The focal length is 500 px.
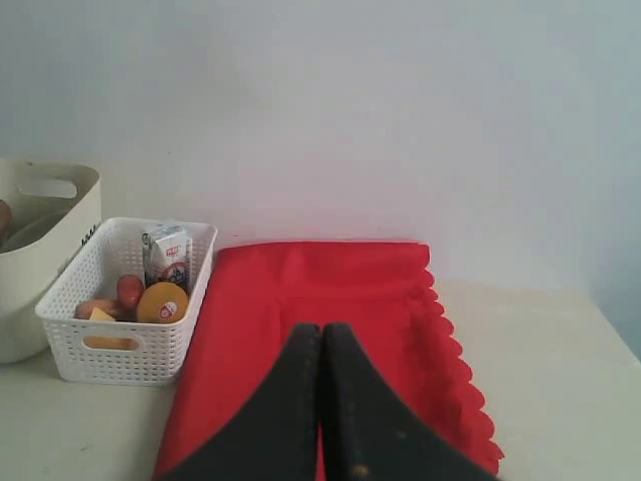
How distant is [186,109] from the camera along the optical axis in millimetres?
653

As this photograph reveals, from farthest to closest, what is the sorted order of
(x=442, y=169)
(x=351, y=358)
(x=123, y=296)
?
(x=442, y=169)
(x=123, y=296)
(x=351, y=358)

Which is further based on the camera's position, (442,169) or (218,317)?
(442,169)

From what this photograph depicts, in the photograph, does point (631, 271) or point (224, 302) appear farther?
point (631, 271)

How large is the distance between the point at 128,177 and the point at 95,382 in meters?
0.30

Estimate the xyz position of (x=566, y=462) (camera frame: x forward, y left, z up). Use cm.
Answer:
(49.9, -24.0, -21.6)

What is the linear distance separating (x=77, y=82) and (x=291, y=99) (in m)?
0.28

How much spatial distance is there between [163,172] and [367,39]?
1.091ft

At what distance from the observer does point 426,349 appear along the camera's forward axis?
0.60 meters

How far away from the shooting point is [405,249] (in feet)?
2.37

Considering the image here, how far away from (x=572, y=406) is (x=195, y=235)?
49.4 cm

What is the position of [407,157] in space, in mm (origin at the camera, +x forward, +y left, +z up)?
(668, -118, 113)

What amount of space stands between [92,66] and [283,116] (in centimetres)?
25.0

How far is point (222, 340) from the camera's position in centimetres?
57.4

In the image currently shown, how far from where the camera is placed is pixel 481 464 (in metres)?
0.46

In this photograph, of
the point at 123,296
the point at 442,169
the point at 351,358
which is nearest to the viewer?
the point at 351,358

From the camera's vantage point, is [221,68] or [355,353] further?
[221,68]

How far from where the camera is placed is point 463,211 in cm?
70.5

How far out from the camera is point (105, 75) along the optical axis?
0.64 m

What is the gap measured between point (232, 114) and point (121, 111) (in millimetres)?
148

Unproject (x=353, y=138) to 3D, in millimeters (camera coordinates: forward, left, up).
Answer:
(659, -44, 136)

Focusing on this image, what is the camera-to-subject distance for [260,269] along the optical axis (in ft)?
2.30

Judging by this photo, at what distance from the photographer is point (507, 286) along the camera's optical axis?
0.76 meters
